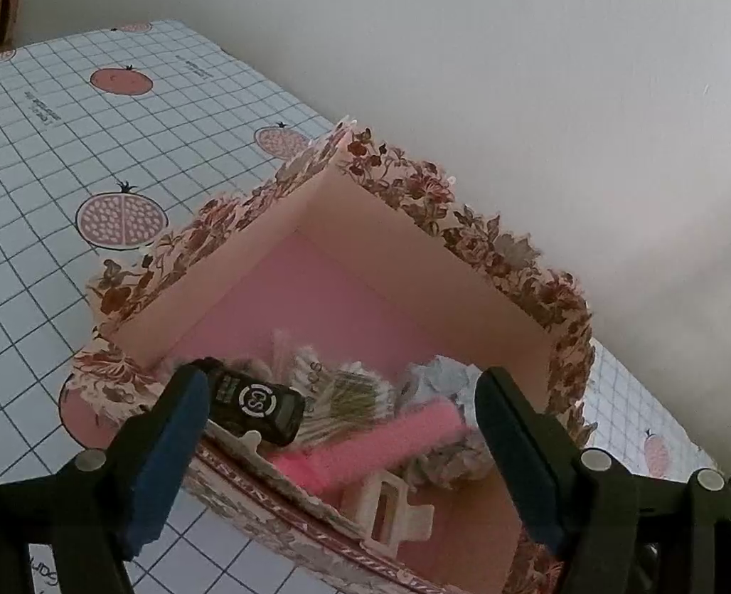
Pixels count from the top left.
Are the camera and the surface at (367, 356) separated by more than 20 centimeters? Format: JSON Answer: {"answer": true}
